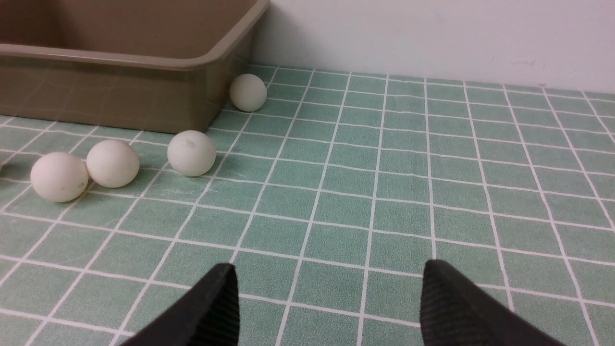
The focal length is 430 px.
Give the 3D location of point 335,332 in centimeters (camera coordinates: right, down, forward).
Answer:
(1.1, 9.0, 25.9)

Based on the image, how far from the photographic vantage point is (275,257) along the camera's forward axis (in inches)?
12.01

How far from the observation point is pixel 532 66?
20.67 inches

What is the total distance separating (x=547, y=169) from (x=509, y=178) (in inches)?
1.70

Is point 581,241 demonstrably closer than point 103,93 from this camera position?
Yes

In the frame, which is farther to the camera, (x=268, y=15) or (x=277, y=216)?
(x=268, y=15)

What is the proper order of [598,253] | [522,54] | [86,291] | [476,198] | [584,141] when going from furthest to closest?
1. [522,54]
2. [584,141]
3. [476,198]
4. [598,253]
5. [86,291]

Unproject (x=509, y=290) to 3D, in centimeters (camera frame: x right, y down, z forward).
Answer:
(12.6, 7.2, 28.7)

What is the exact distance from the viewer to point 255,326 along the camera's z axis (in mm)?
261

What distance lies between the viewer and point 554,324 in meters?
0.27

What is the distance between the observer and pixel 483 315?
0.282 ft

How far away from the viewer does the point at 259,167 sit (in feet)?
1.27

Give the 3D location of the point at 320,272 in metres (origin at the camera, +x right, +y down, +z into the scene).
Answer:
(0.002, 0.062, 0.295)

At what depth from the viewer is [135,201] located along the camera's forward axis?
0.35m

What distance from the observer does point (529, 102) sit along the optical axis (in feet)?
1.65

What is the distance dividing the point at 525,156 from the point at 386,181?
143 millimetres

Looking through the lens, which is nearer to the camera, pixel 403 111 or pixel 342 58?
pixel 403 111

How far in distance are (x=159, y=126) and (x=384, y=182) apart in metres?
0.22

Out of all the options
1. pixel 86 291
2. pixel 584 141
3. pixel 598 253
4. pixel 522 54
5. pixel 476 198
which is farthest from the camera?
pixel 522 54

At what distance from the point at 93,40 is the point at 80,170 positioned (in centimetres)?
33.2

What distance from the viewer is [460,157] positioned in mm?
409

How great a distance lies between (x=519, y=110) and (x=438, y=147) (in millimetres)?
131

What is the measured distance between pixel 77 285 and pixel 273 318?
0.426 ft
